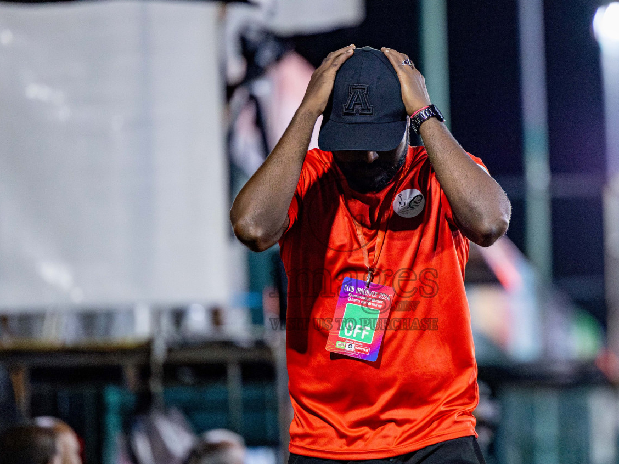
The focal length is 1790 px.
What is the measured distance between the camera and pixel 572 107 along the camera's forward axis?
3905cm

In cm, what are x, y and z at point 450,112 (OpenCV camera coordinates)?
(260, -220, 3284)

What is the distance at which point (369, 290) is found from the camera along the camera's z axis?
16.6 ft

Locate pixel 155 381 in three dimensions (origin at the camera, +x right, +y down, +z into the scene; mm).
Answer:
(-1084, 1053, 12601)

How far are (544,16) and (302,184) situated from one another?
104 feet

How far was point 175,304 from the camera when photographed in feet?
25.7

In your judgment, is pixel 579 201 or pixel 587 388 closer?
pixel 587 388

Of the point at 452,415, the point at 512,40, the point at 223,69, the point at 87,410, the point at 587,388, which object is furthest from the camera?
the point at 512,40

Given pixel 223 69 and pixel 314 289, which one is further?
pixel 223 69

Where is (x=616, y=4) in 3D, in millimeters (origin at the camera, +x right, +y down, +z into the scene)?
(5298, -3936, 30738)

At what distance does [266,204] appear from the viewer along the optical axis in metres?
4.94

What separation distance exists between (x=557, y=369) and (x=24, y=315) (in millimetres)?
16243

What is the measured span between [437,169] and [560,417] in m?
25.7

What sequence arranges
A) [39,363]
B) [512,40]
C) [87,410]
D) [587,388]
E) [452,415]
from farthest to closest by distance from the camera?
[512,40]
[587,388]
[87,410]
[39,363]
[452,415]

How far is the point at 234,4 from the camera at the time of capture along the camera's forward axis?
7573mm

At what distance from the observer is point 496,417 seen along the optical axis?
67.7ft

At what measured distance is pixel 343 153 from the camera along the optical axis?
16.5 feet

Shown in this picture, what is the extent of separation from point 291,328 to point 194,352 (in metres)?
6.91

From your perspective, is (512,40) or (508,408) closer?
(508,408)

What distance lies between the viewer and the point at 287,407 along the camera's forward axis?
8.40 m

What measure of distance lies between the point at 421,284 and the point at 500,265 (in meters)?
28.1

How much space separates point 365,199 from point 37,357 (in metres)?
5.69

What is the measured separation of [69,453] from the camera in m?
9.47
